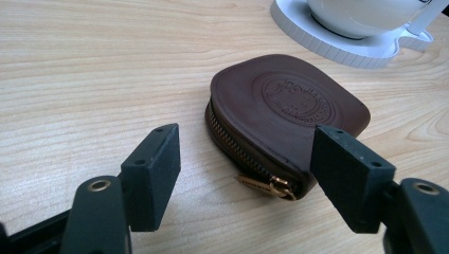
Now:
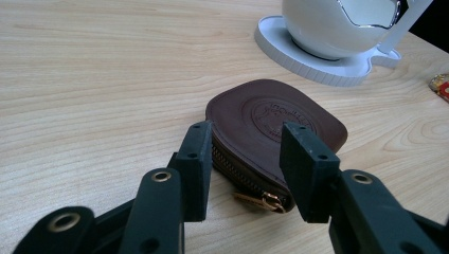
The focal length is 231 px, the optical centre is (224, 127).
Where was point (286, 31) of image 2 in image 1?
[306, 5]
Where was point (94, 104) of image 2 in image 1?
[92, 73]
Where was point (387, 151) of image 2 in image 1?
[411, 141]
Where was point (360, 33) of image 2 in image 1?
[392, 6]
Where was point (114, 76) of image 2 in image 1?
[116, 45]
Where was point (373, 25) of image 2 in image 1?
out of view
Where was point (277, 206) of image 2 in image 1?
[287, 193]
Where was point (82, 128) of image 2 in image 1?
[77, 98]
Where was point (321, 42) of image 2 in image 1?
[345, 17]
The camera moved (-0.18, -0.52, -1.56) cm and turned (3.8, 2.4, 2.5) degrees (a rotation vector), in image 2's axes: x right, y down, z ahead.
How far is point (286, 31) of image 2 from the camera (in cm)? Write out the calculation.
In image 1: (306, 5)
Lens distortion: small
With the camera's turn undone = (306, 5) rotated by (-3.8, -2.4, -2.5) degrees = (288, 22)
Parallax in y = 22 - 31 = -9 px, too small to triangulate
Depth ~ 32.9 cm
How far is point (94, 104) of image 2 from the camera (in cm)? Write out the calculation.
In image 1: (92, 73)
Lens distortion: small
With the camera's turn undone = (92, 73) rotated by (-3.8, -2.4, -2.5) degrees = (79, 94)
Parallax in x = 79 - 94 = -15 px
Pixels from centre = 79 - 224 = -145 px
Depth = (focal length * move right - pixels from centre * move ahead) / parallax = (231 * (-0.18) - (-145) * (-1.56)) / (-15) = (-41.58 - 226.2) / (-15) = -267.78 / (-15) = 17.9 cm
